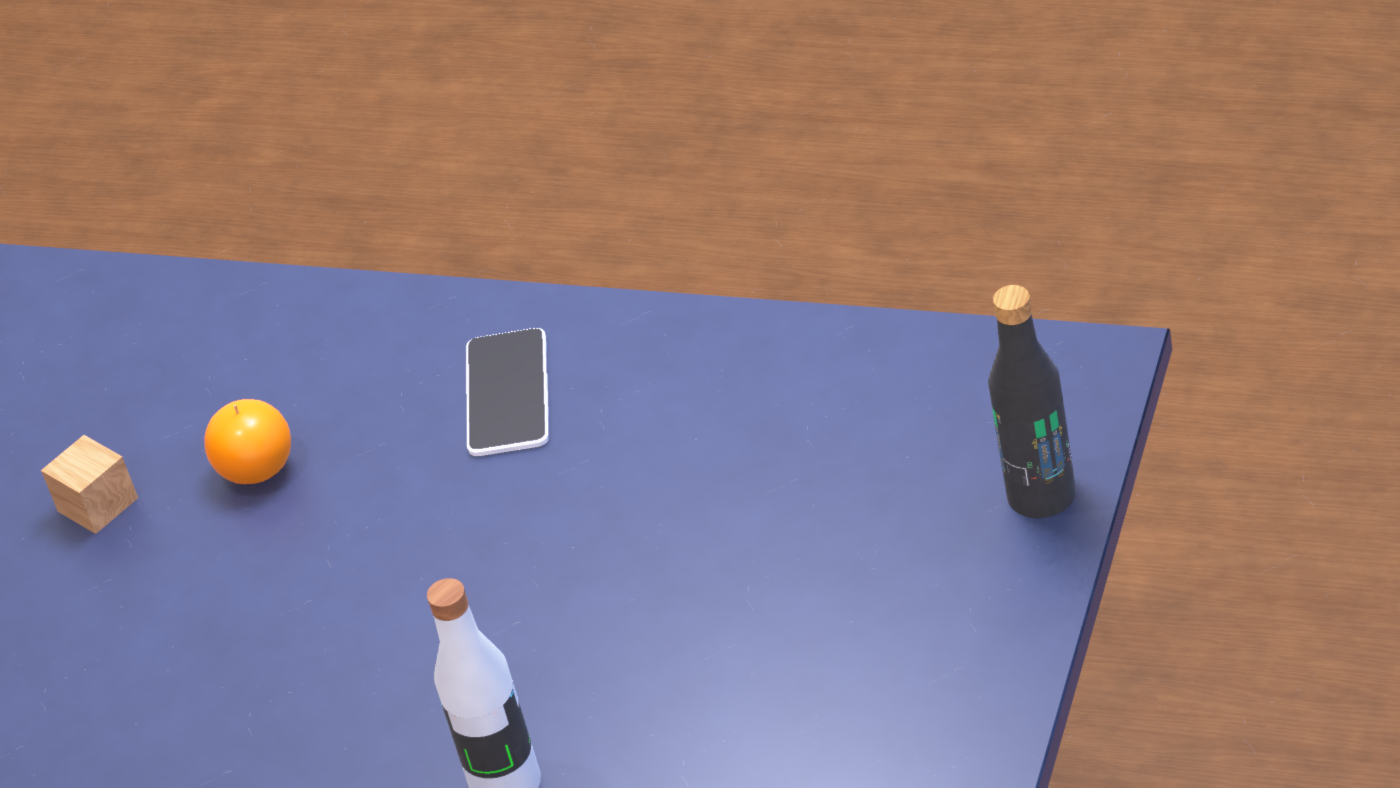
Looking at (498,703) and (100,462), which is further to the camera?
(100,462)

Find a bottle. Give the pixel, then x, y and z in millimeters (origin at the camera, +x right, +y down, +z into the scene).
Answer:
(479, 697), at (-176, 242, 3019)

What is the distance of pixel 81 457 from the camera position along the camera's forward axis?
343.1 centimetres

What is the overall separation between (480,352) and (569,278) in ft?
3.717

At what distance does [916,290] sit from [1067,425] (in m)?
1.204

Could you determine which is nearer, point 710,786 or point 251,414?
point 710,786

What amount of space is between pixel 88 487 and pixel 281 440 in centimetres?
17.8

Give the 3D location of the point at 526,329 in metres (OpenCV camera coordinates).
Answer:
(-0.161, -0.060, 3.522)

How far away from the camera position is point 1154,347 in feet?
11.069

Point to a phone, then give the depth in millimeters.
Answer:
(507, 392), 3464 millimeters

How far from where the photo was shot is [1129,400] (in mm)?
3331

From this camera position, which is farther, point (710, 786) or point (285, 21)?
point (285, 21)

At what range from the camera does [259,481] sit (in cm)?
342.5

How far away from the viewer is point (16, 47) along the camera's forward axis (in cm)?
518.0

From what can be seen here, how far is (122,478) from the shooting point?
11.264 feet

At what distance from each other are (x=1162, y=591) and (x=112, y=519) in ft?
4.034

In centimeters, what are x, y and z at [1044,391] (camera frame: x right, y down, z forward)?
(28.7, -0.2, 315.2)

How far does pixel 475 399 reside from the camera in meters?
3.465

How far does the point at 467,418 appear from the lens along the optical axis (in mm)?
3450
